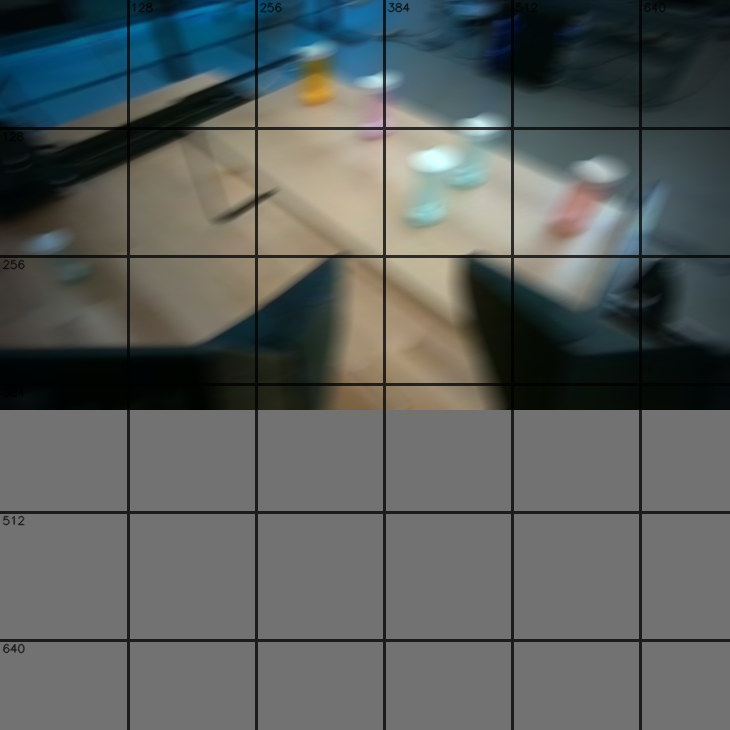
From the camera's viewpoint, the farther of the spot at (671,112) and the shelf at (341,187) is the spot at (671,112).
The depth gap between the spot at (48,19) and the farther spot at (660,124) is 1586 millimeters.
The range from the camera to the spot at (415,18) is 3591 millimeters.
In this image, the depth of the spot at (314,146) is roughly 381 millimeters.
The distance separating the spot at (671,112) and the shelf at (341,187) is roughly 2988 millimeters.
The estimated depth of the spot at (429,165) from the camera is 265 millimeters.
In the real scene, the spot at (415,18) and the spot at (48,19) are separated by 3368 millimeters, point to point.
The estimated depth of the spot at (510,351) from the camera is 76 millimeters.
